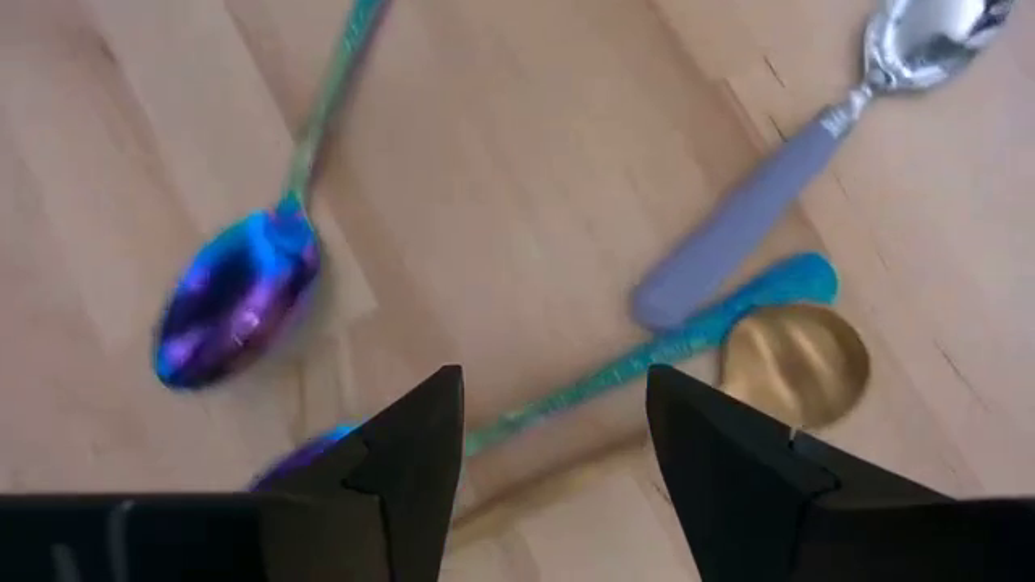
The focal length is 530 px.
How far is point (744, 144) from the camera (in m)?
0.18
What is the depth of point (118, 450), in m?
0.18
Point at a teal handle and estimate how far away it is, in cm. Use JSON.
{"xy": [799, 280], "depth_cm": 16.9}
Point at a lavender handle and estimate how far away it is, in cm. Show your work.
Location: (684, 280)
Endpoints: (642, 324), (834, 132)
Span in pixels = sqrt((834 - 642)^2 + (324 - 132)^2) = 272 px
Actual span ≈ 8.8 cm
Distance from the camera = focal length * actual span / span in pixels = 530 * 8.8 / 272 = 17.1 cm
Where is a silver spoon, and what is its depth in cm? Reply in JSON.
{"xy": [925, 37], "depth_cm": 16.6}
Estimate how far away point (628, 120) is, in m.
0.18
